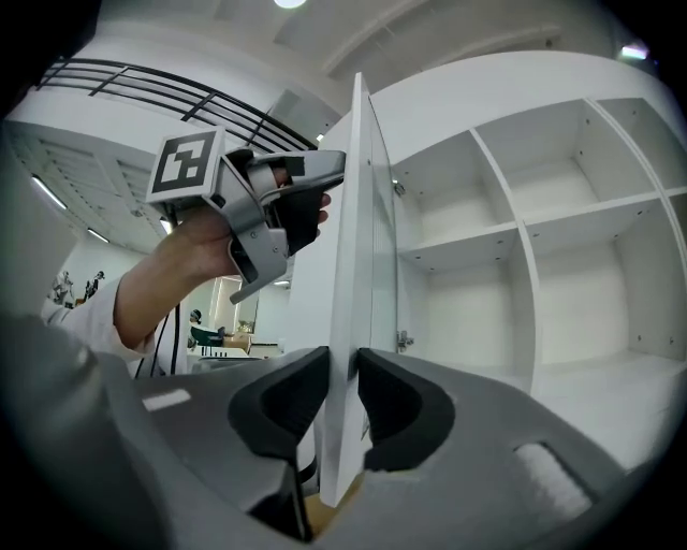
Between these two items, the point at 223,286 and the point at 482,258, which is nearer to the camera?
the point at 482,258

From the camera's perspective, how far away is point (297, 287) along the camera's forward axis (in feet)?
4.192

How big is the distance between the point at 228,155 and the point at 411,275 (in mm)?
430

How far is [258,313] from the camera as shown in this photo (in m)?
5.370

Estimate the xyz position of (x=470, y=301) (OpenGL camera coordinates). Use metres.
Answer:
(0.381, -0.088, -0.412)

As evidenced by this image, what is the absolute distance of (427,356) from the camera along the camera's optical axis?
0.459 metres

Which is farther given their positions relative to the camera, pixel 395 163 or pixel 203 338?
pixel 203 338

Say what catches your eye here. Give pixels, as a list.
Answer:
- bare shelves (515, 246)

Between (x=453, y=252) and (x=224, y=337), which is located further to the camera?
(x=224, y=337)

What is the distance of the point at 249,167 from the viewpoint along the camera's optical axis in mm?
111

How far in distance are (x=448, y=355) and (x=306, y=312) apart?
0.900m

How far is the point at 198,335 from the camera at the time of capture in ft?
11.315

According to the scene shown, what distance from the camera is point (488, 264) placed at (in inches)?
15.13

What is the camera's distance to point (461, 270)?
0.450 metres

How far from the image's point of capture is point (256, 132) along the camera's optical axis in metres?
1.389

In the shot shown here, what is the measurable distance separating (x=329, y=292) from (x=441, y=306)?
0.633m

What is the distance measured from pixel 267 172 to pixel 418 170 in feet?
1.725

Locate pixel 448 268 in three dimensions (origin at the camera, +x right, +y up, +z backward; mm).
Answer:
(318, 13, -447)
